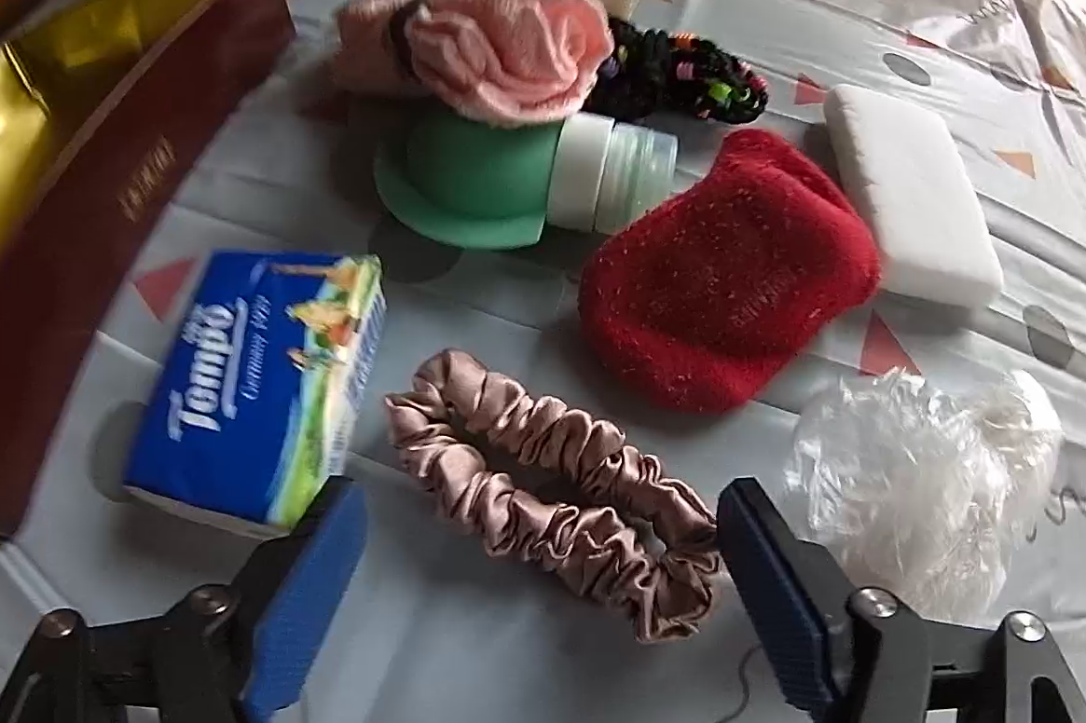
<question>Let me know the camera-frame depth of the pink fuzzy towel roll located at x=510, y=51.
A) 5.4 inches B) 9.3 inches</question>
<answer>A</answer>
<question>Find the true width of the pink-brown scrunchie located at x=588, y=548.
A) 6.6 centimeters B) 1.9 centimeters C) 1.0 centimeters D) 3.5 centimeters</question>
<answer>D</answer>
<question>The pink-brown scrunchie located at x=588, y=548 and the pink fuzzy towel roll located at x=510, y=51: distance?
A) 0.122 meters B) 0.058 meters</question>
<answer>A</answer>
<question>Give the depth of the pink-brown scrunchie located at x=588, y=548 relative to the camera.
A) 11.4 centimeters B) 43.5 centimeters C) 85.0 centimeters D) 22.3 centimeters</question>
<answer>A</answer>
